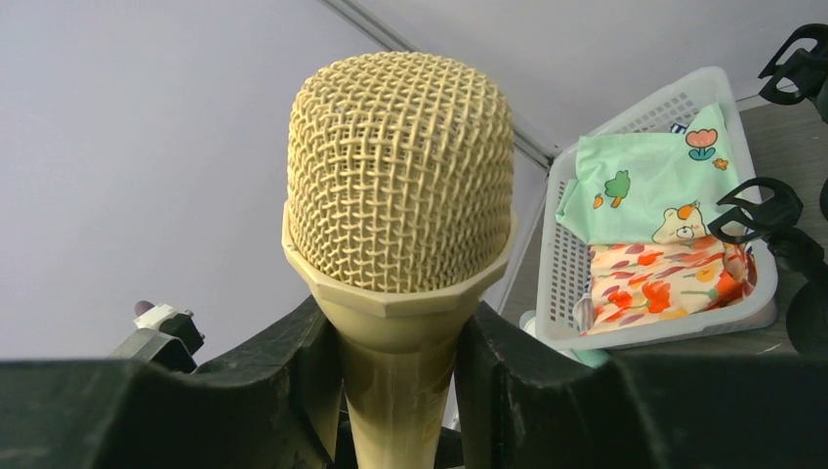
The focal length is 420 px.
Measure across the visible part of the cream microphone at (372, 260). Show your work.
Physical size ≈ 4.6 cm
Edge pixels: (288, 260), (507, 260)
Apparent size = 507 − 288 = 219 px
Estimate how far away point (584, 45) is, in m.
0.638
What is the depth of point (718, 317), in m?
0.370
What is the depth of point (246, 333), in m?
0.686
